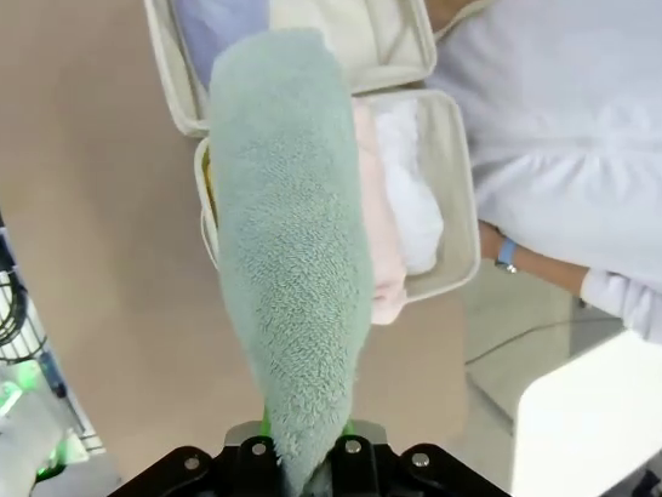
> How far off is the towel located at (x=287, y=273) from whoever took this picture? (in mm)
Approx. 123 millimetres
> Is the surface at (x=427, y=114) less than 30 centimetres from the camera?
Nope
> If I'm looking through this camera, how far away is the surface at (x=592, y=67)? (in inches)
Approx. 14 inches
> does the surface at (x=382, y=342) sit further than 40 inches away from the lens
Nope
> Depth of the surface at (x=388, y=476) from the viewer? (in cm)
Approx. 10 centimetres
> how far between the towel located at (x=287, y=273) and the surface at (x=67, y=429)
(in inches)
Approx. 32 inches
